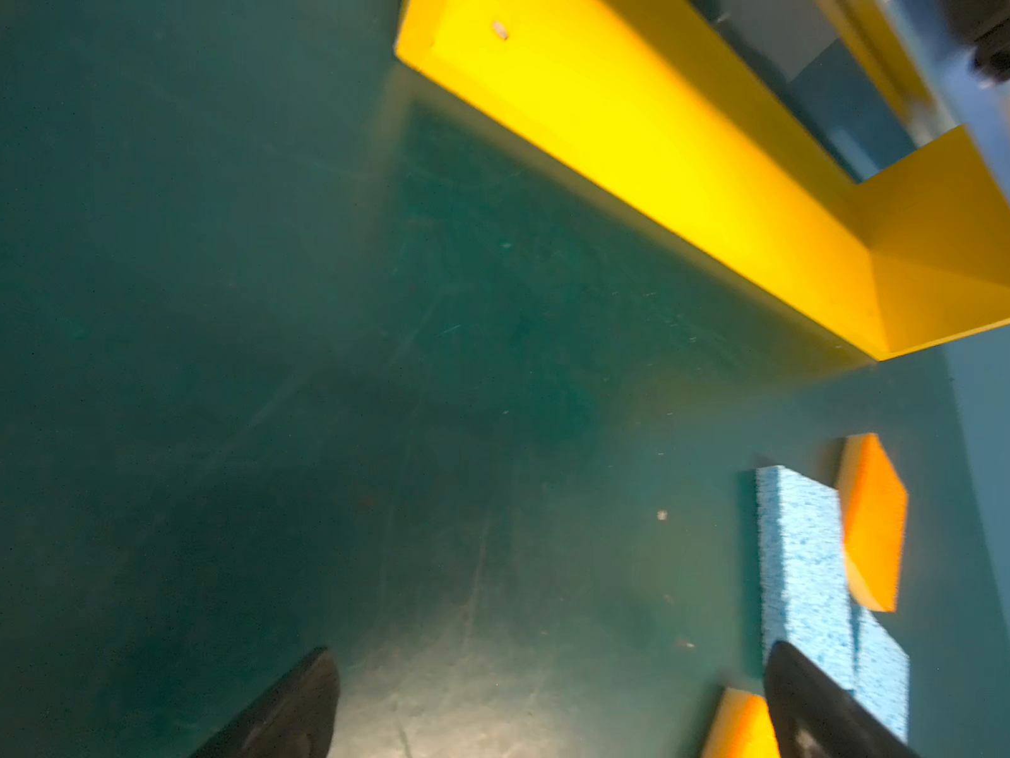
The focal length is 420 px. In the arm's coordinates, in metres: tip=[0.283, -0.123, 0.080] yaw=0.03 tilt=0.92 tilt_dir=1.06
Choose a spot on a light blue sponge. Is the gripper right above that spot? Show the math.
Light blue sponge: at (806, 595)
Going straight down, the gripper lands at: (436, 622)
Gap right in the image ≈ 0.227 m
Gap up in the image ≈ -0.003 m
Image right, in the arm's axes = (cos(yaw), sin(yaw)) = (cos(0.03), sin(0.03)) = (1.000, 0.030)
Image up, in the arm's axes = (-sin(yaw), cos(yaw)) = (-0.030, 1.000)
Move = gap right × image right + gap up × image up = 0.227 × (1.000, 0.030) + (-0.003) × (-0.030, 1.000) = (0.227, 0.004) m
Target = tip + move = (0.283, -0.123) + (0.227, 0.004) = (0.510, -0.119) m
Length of the move = √(0.227² + 0.004²) = 0.227 m
Lined up (within 0.02 m)? 0.227 ≥ 0.02, so no
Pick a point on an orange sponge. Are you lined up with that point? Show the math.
Orange sponge: at (873, 493)
Going straight down, the gripper lands at: (436, 622)
Gap right in the image ≈ 0.339 m
Gap up in the image ≈ 0.061 m
Image right, in the arm's axes = (cos(yaw), sin(yaw)) = (cos(0.03), sin(0.03)) = (1.000, 0.030)
Image up, in the arm's axes = (-sin(yaw), cos(yaw)) = (-0.030, 1.000)
Move = gap right × image right + gap up × image up = 0.339 × (1.000, 0.030) + 0.061 × (-0.030, 1.000) = (0.337, 0.071) m
Target = tip + move = (0.283, -0.123) + (0.337, 0.071) = (0.620, -0.052) m
Length of the move = √(0.337² + 0.071²) = 0.344 m
Lined up (within 0.02 m)? 0.344 ≥ 0.02, so no
